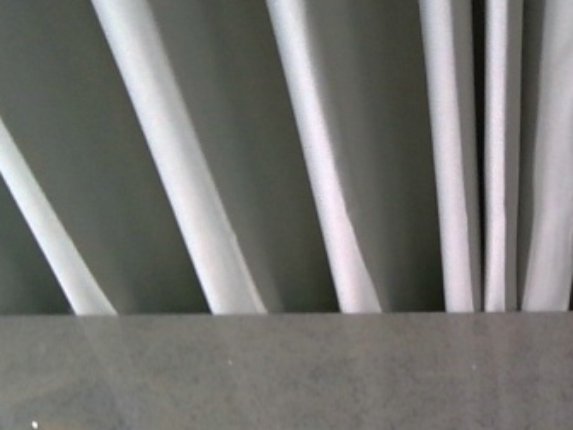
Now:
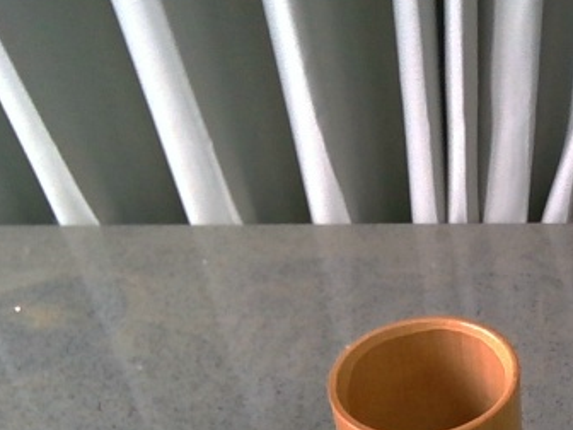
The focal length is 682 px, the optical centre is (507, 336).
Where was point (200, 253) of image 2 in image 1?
[224, 351]
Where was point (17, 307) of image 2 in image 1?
[35, 423]
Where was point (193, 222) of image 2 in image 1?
[215, 311]
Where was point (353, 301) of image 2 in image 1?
[391, 414]
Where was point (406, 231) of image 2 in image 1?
[441, 322]
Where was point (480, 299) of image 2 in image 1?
[527, 411]
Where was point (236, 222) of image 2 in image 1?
[260, 311]
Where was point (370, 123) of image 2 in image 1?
[403, 210]
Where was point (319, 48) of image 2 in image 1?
[350, 141]
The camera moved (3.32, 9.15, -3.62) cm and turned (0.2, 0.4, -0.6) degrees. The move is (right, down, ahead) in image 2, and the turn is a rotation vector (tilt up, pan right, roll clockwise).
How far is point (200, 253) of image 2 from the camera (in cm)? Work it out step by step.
Same point in image 1: (224, 351)
Lens distortion: small
Corrected for the turn = (224, 351) rotated by (-0.2, -0.4, 0.6) degrees = (218, 350)
Disparity in y = 350 - 253 = 97 px
Pixels from centre = 350 - 336 = 14 px
Depth = (focal length * move down - pixels from centre * move ahead) / disparity = (682 * 9.15 - 14 * (-3.62)) / 97 = (6240.3 - (-50.68)) / 97 = 6290.98 / 97 = 64.9 cm
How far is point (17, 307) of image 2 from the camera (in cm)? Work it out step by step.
Same point in image 1: (35, 423)
Lens distortion: too large to triangulate
Depth ~ 57.1 cm
